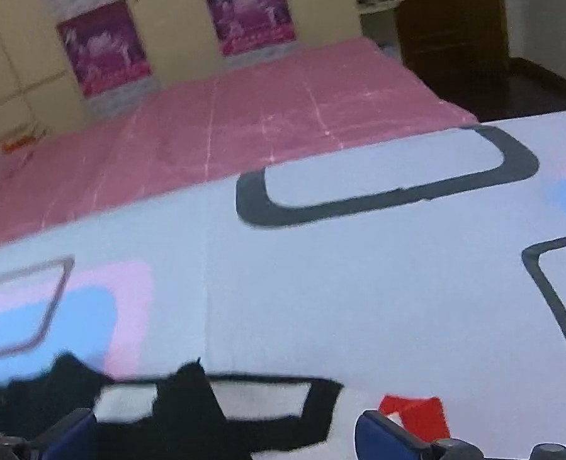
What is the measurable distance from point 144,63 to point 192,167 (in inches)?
55.08

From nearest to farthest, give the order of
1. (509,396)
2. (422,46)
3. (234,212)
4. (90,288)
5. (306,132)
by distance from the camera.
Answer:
(509,396) < (90,288) < (234,212) < (306,132) < (422,46)

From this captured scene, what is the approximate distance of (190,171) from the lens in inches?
41.05

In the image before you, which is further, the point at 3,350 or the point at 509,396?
the point at 3,350

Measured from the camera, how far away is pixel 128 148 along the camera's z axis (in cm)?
128.9

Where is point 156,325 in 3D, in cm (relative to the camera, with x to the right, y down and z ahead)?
(-8.0, 6.0, 28.4)

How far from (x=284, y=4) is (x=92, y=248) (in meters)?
2.08

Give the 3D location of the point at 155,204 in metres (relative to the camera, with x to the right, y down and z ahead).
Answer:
(-0.119, -0.025, 0.429)

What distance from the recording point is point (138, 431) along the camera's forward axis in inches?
8.19

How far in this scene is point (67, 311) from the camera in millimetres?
318

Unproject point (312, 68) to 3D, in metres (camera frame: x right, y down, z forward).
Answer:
(0.109, -0.552, 1.538)

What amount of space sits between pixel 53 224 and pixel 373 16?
6.923 feet

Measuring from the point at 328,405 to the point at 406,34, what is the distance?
283.1 cm

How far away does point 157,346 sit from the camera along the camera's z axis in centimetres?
26.8

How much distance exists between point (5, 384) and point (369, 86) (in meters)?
1.21

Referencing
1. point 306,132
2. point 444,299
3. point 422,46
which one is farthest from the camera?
point 422,46

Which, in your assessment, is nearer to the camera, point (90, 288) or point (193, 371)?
point (193, 371)

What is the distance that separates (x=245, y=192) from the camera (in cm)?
40.7

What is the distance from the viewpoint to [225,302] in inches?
11.42

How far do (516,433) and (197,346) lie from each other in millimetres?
179

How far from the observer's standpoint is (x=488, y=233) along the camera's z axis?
0.29m

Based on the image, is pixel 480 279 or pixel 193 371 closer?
pixel 193 371

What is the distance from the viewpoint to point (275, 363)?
0.785ft
